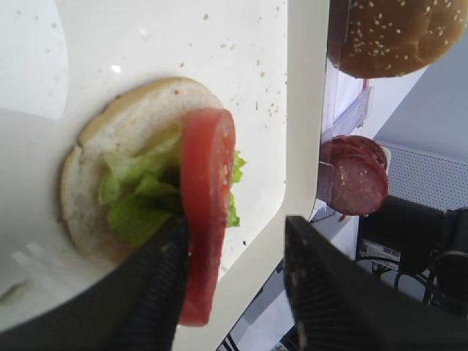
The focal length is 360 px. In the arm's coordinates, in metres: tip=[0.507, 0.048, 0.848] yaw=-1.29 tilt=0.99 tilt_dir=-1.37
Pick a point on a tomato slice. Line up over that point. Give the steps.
Tomato slice: pixel (208, 190)
Where the gripper would land: (218, 233)
Error right in the image ~ -0.004 m
Error up in the image ~ 0.019 m
Image right, in the arm's axes = (cos(yaw), sin(yaw)) = (cos(-1.29), sin(-1.29)) = (0.277, -0.961)
Image up, in the arm's axes = (-sin(yaw), cos(yaw)) = (0.961, 0.277)
Move = error right * image right + error up * image up = -0.004 * (0.277, -0.961) + 0.019 * (0.961, 0.277) = (0.017, 0.009) m
Target = tip + move = (0.507, 0.048) + (0.017, 0.009) = (0.524, 0.057) m
Length of the move = sqrt(0.017**2 + 0.009**2) = 0.019 m
Lined up before the move (within 0.02 m)? 0.019 < 0.02, so yes
